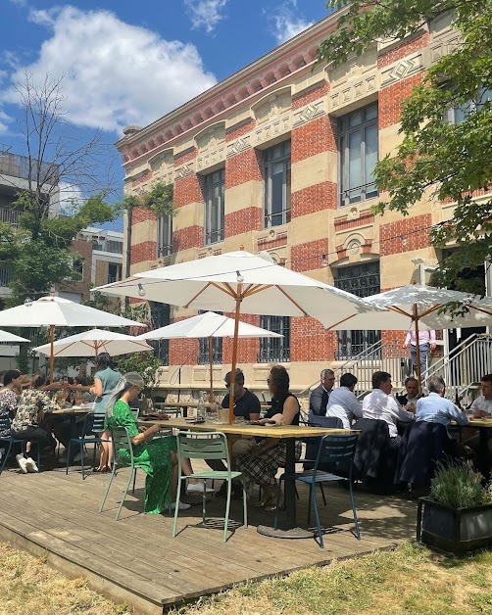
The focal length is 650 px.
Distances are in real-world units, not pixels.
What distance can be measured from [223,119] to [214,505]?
15.5 m

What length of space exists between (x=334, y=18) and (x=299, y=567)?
1477 cm

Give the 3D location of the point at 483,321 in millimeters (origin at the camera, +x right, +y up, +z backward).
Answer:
(3520, -210, -9562)

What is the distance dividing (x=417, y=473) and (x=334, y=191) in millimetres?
10568

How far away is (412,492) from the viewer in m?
8.00

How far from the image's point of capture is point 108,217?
24234 mm

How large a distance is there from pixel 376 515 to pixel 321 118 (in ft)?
40.4

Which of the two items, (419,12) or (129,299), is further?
(129,299)

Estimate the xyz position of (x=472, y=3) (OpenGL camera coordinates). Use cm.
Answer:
(250, 335, -710)

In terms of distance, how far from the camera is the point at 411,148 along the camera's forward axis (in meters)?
8.34

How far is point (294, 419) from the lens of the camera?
714 centimetres

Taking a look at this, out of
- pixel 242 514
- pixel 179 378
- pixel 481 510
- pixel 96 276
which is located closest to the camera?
pixel 481 510

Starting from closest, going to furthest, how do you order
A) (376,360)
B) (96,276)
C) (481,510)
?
(481,510) < (376,360) < (96,276)

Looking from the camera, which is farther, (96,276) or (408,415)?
(96,276)

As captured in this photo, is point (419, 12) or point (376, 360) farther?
point (376, 360)

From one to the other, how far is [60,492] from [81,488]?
36cm

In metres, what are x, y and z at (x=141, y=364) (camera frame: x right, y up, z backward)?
(-3.50, -1.92, -21.66)

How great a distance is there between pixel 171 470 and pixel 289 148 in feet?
43.9

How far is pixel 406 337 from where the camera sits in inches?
551

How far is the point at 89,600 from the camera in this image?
4.39m

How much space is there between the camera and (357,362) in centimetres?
1444

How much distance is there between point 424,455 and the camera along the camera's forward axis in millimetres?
7348

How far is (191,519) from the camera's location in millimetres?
6555
